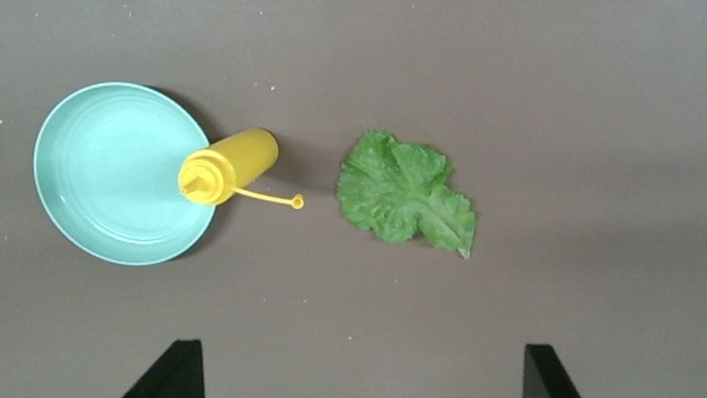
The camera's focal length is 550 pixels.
Lateral shift needed to align the end effector with the yellow squeeze bottle near <218, 172> in inches?
Left: 5 inches
What's the distance from the claw tips to the green lettuce leaf near <395, 196> in inches?
Approx. 16 inches
Does the TCP fall short of the yellow squeeze bottle near <218, 172> after 5.1 inches along its heading? Return a boolean.
True
